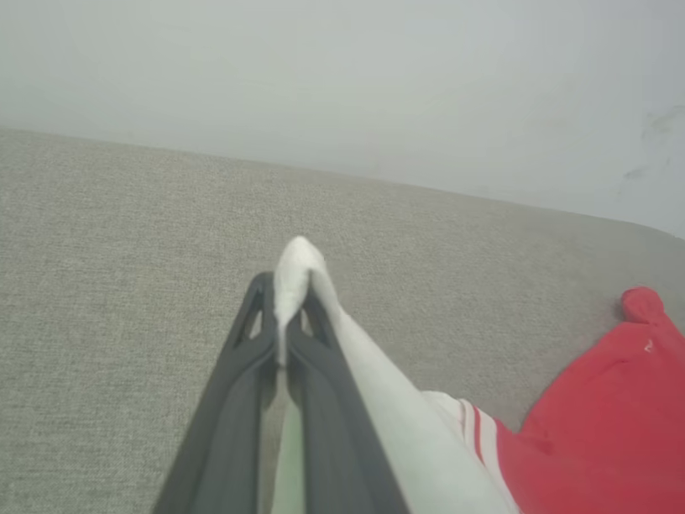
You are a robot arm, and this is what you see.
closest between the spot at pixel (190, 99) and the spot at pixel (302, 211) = the spot at pixel (302, 211)
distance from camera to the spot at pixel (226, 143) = 56.0 cm
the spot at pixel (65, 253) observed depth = 23.2 cm
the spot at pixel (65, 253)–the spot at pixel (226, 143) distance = 36.5 cm
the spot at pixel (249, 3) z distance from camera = 46.3 cm
